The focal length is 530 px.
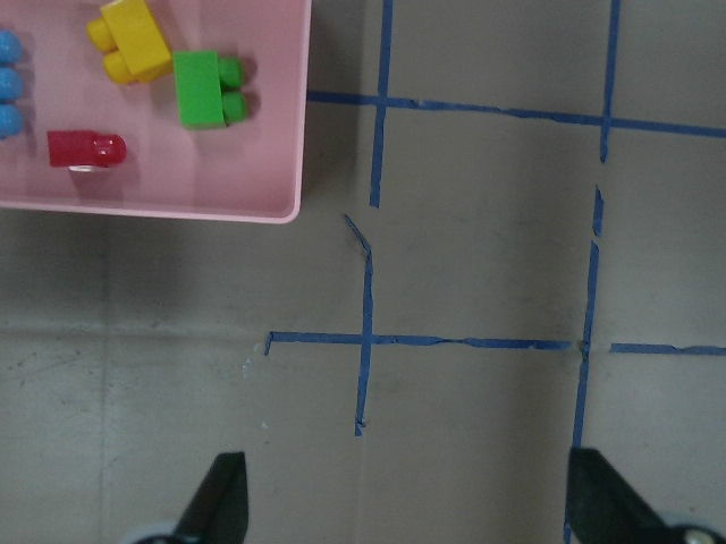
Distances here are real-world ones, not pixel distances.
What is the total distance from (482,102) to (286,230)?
234 millimetres

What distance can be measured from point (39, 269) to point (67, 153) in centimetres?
11.7

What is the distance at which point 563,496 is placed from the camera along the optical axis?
577 millimetres

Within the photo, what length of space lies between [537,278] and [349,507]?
0.308 metres

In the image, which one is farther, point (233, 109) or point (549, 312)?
point (549, 312)

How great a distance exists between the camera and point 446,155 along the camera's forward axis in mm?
529

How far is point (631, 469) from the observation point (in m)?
0.583

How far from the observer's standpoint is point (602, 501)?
12.3 cm

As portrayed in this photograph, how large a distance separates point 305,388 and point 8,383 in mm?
281

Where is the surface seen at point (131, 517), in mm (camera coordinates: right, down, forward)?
(-233, 245, 523)

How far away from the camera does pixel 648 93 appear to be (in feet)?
1.799

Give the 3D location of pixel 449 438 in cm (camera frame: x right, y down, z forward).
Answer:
(8.9, 17.5, 55.5)

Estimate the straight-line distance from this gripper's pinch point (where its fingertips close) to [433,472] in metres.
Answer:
0.429

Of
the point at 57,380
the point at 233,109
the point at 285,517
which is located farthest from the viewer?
the point at 285,517

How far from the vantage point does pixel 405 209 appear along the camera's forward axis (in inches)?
20.82

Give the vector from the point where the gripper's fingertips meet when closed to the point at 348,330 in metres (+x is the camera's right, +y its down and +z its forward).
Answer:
(-0.028, 0.001, 0.373)

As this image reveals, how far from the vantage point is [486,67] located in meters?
0.526

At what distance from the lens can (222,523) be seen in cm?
12.3

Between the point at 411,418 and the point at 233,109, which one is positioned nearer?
the point at 233,109

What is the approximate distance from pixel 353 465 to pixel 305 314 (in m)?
0.166

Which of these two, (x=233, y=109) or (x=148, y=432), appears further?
(x=148, y=432)

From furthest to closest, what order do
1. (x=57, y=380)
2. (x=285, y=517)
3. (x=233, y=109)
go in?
1. (x=285, y=517)
2. (x=57, y=380)
3. (x=233, y=109)

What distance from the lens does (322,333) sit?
1.739ft

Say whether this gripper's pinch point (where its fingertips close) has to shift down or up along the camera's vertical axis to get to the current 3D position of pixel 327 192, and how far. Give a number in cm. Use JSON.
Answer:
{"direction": "up", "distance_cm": 13.6}

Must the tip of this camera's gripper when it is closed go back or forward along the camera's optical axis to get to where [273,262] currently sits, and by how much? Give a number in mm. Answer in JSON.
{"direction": "forward", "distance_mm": 358}

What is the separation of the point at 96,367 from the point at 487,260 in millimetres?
399

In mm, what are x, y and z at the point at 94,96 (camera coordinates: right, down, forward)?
(-249, -161, 484)
